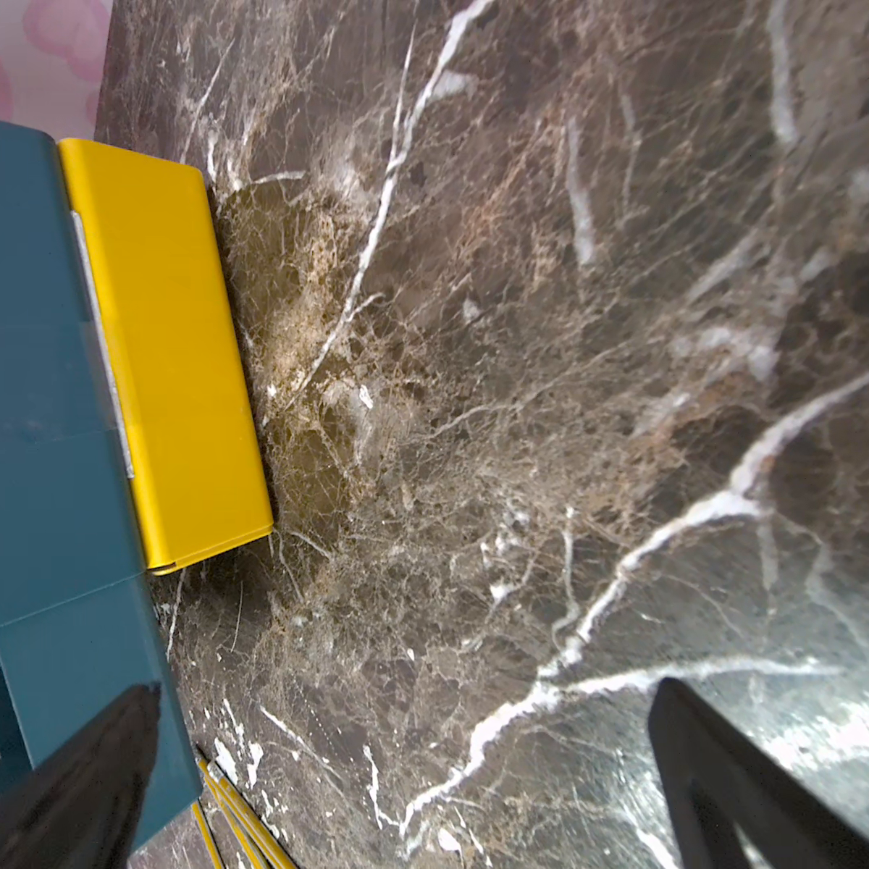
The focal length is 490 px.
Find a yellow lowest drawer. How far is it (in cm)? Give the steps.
Pixel: (140, 206)
Endpoints: (128, 152), (214, 554)
Apparent size = sqrt((214 - 128)^2 + (554 - 152)^2) = 411 px
True size ≈ 20.2 cm
Depth = focal length * true size / apparent size = 490 * 20.2 / 411 = 24.1 cm
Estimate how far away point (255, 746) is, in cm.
36.7
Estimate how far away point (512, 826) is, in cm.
21.3
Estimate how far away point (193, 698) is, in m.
0.434
